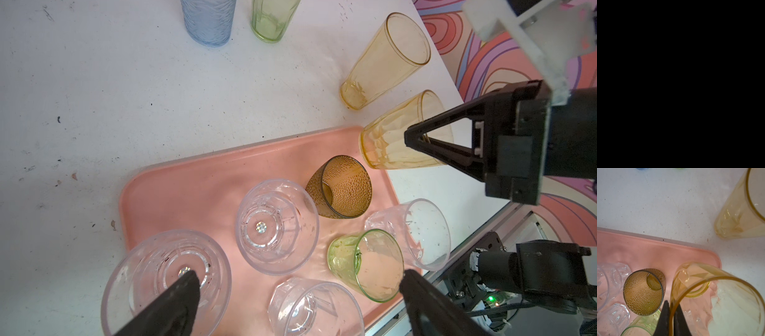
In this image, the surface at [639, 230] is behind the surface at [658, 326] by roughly 0.178 metres.
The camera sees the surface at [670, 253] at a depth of 0.234 metres.
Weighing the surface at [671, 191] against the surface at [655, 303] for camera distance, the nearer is the surface at [655, 303].
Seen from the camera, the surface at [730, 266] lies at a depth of 0.232 metres.
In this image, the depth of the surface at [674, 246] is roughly 0.232 metres.
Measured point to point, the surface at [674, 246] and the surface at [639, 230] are 0.105 metres apart.
